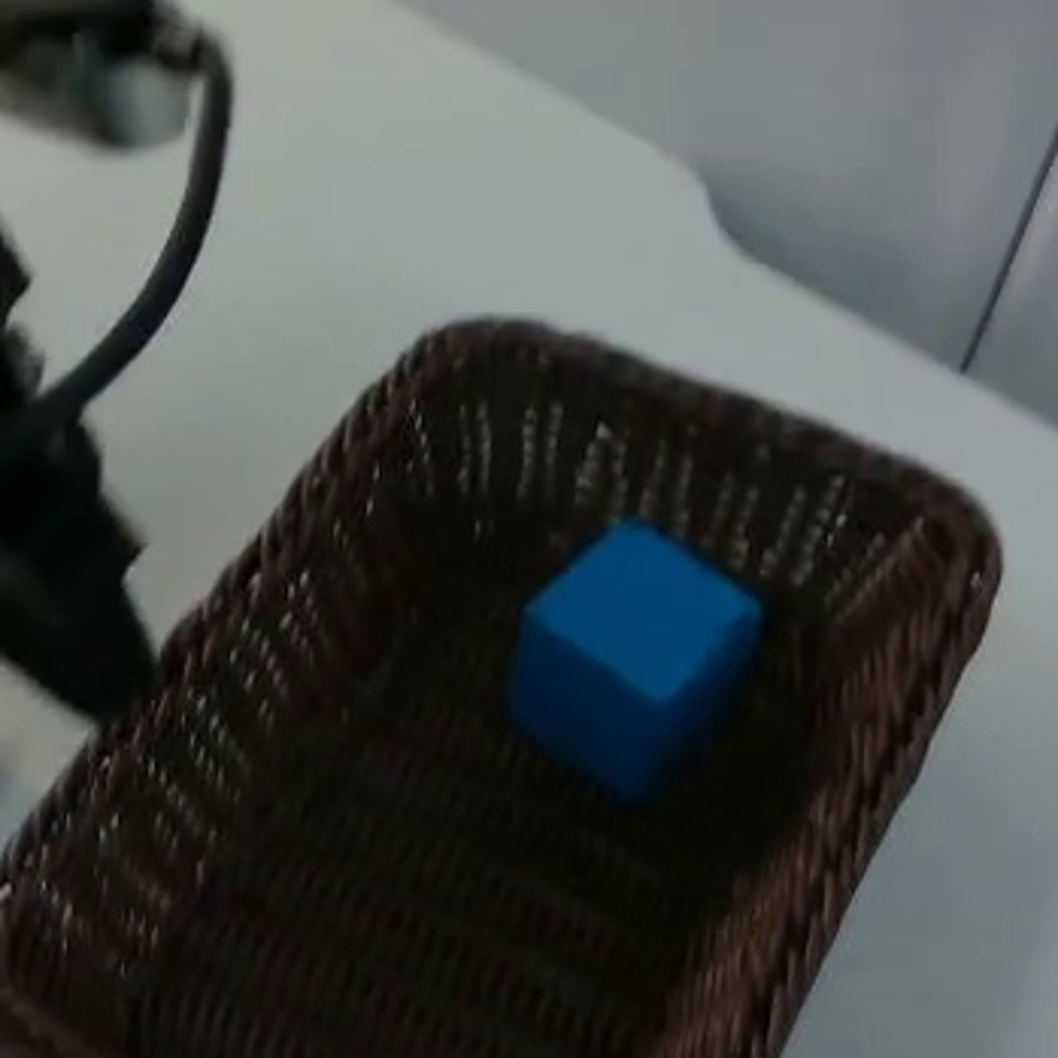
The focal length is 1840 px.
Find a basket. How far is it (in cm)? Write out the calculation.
Location: (62, 895)
Endpoints: (171, 633), (822, 959)
Span in pixels = sqrt((822 - 171)^2 + (959 - 633)^2) = 728 px
Real span: about 19.4 cm
Depth = focal length * real span / span in pixels = 1840 * 19.4 / 728 = 49.0 cm
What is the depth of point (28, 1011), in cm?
44.8
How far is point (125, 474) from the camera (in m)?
0.644
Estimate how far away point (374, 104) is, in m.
0.764
